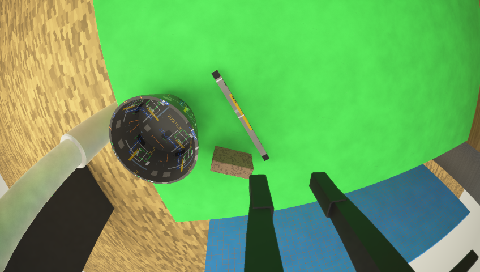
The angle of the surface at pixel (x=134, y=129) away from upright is 14 degrees.
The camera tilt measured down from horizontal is 64 degrees.
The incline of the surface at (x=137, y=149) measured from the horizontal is 77 degrees.
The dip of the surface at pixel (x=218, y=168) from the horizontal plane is 0 degrees.
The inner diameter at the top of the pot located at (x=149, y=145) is 5 in.
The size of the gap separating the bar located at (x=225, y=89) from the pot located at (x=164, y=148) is 2 in.
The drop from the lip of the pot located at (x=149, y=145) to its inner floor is 3 in.
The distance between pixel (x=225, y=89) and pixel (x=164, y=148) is 6 in.
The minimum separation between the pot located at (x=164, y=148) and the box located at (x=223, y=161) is 1 in.
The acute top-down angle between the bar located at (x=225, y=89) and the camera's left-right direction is 61 degrees.
